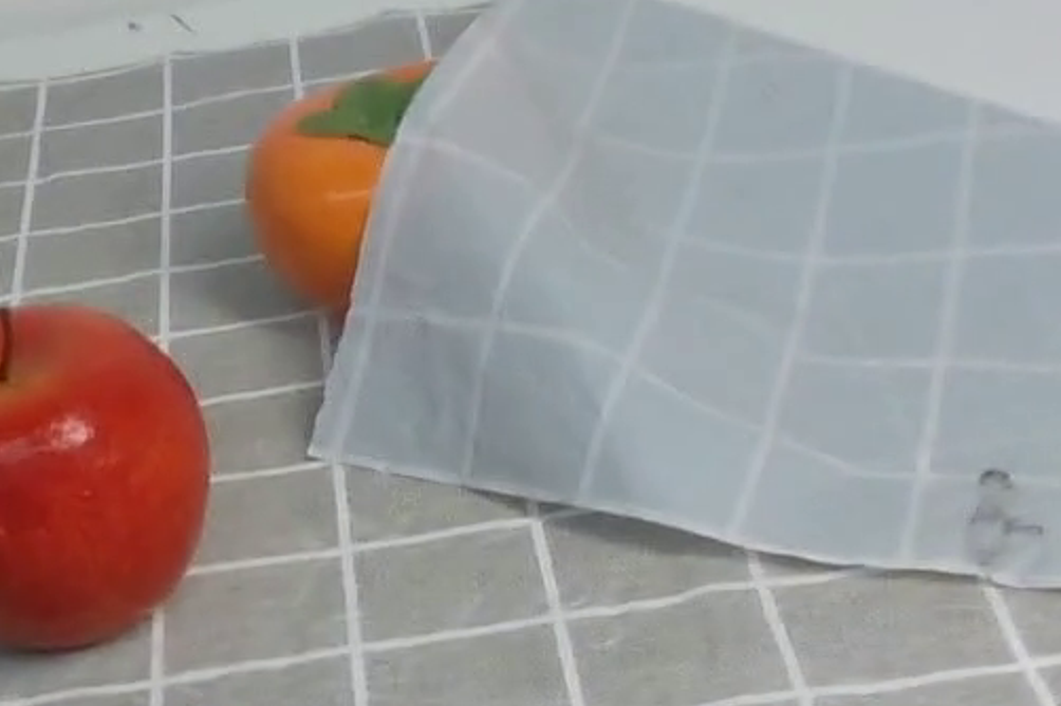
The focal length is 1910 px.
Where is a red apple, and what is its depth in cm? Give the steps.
Pixel: (39, 453)
Edges: (38, 305), (38, 649)
Span in the image = 649 - 305 = 344 px
Real span: about 8.2 cm
Distance = focal length * real span / span in the image = 1910 * 8.2 / 344 = 45.5 cm
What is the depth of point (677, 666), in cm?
43.4
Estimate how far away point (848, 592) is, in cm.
44.4
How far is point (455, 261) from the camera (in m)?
0.51
